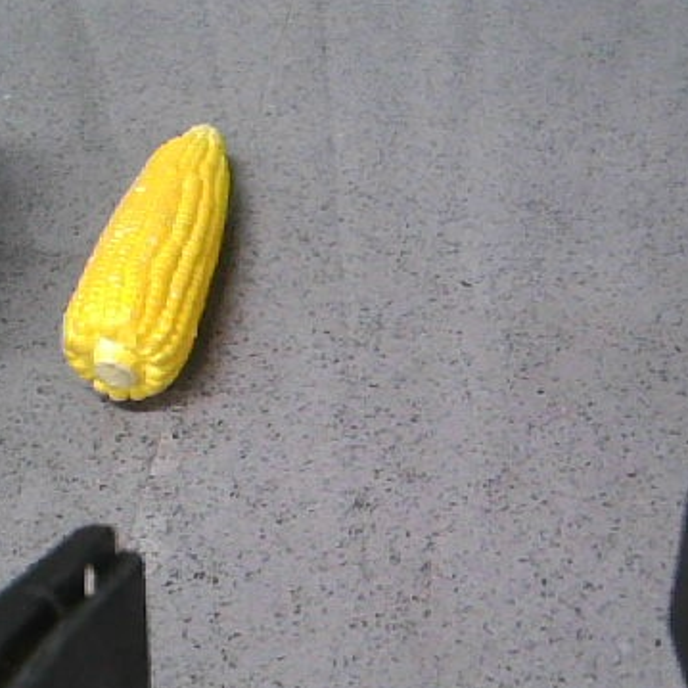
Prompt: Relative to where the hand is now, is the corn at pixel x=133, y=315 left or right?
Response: left

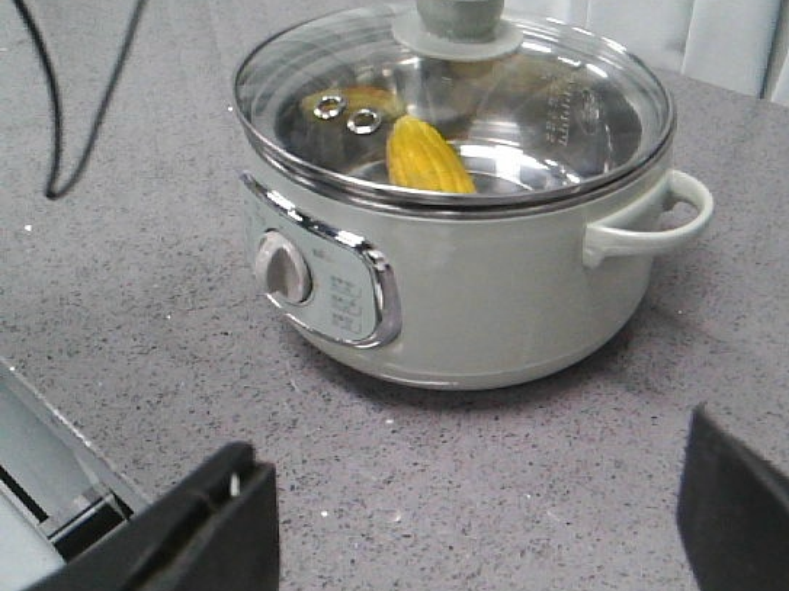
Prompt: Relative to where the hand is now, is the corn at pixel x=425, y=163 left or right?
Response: left

